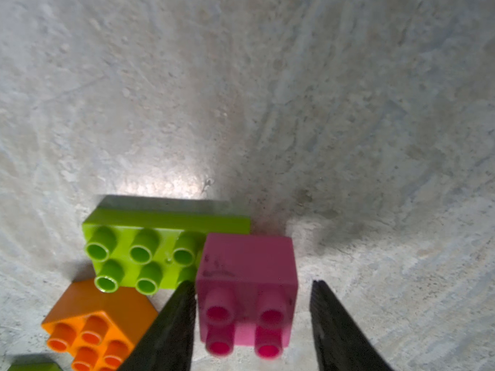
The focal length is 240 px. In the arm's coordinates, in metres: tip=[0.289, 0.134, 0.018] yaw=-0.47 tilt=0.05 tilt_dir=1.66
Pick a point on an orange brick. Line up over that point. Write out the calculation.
Orange brick: pixel (96, 324)
Spot straight below the gripper: (251, 294)
Offset right in the image ≈ -0.063 m
Offset up in the image ≈ -0.014 m
Image right, in the arm's axes = (cos(yaw), sin(yaw)) = (cos(-0.47), sin(-0.47)) = (0.892, -0.453)
Image up, in the arm's axes = (-sin(yaw), cos(yaw)) = (0.453, 0.892)
Move = offset right × image right + offset up × image up = -0.063 × (0.892, -0.453) + (-0.014) × (0.453, 0.892) = (-0.063, 0.016) m
New position = tip + move = (0.289, 0.134) + (-0.063, 0.016) = (0.226, 0.150) m
Distance to move = √((-0.063)² + 0.016²) = 0.065 m
Lined up before moving (within 0.02 m)? 0.065 ≥ 0.02, so no
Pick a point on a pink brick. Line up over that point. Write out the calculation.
Pink brick: pixel (247, 284)
Spot straight below the gripper: (251, 294)
Offset right in the image ≈ -0.001 m
Offset up in the image ≈ 0.021 m
Image right, in the arm's axes = (cos(yaw), sin(yaw)) = (cos(-0.47), sin(-0.47)) = (0.892, -0.453)
Image up, in the arm's axes = (-sin(yaw), cos(yaw)) = (0.453, 0.892)
Move = offset right × image right + offset up × image up = -0.001 × (0.892, -0.453) + 0.021 × (0.453, 0.892) = (0.009, 0.019) m
New position = tip + move = (0.289, 0.134) + (0.009, 0.019) = (0.298, 0.153) m
Distance to move = √(0.009² + 0.019²) = 0.021 m
Lined up before moving (within 0.02 m)? 0.021 ≥ 0.02, so no
